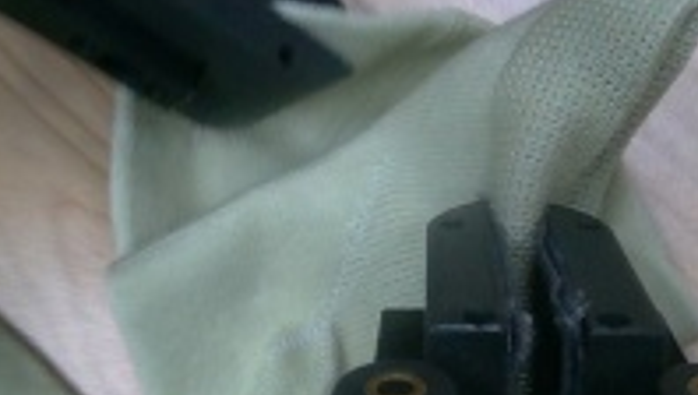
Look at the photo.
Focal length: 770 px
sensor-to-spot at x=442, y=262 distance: 8.2 cm
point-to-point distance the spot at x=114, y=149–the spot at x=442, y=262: 7.4 cm
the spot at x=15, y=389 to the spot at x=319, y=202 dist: 6.1 cm
